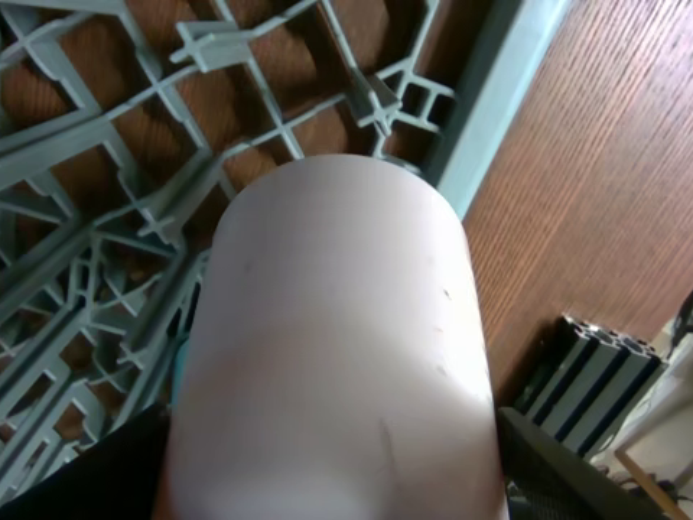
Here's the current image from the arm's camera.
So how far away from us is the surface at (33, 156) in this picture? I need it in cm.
15.9 centimeters

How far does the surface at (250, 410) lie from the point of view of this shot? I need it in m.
0.073 meters

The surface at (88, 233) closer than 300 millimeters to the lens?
yes

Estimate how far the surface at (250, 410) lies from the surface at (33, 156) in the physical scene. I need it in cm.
14.2 centimeters

